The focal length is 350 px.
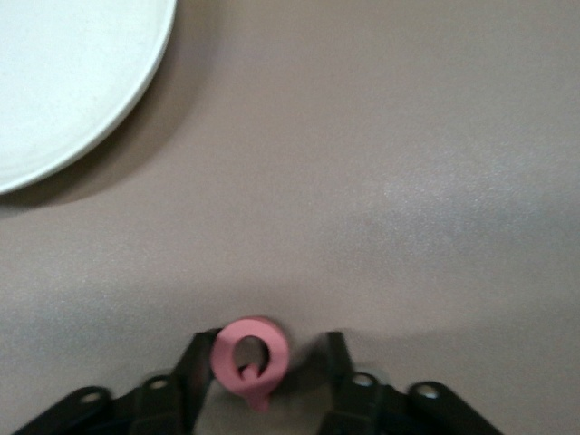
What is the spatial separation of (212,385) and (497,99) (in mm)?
191

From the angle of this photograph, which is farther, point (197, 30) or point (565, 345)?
point (197, 30)

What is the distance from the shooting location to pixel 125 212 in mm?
167

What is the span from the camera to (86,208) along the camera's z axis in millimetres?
167

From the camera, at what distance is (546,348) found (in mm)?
155

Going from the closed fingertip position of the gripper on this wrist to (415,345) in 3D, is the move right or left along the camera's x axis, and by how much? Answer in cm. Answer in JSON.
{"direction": "right", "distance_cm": 6.6}

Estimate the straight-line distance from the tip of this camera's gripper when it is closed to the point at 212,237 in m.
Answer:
0.057

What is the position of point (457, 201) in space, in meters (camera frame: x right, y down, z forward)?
(0.078, -0.008, 0.164)

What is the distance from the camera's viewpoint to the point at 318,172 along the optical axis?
16.7 cm

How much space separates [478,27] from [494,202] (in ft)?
0.294

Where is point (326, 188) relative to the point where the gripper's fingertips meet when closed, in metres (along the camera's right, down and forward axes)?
(0.027, -0.074, 0.002)

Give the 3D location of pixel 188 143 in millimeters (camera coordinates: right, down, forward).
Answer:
(-50, -37, 170)

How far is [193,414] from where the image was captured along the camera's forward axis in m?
0.127

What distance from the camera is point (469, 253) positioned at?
16.1cm

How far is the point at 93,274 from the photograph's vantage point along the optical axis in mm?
163

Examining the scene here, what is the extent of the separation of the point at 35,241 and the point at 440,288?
7.54 inches

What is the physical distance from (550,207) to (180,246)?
174 millimetres

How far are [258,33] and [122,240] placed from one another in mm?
123

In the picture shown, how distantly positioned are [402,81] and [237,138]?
0.086m

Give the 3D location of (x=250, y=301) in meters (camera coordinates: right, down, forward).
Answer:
(-0.019, 0.038, 0.160)

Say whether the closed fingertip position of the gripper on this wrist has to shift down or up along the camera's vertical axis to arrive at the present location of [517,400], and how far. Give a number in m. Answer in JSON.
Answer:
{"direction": "down", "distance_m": 0.020}

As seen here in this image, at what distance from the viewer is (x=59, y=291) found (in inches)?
6.41

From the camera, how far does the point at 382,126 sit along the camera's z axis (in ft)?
0.556

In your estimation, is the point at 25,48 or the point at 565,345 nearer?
the point at 565,345
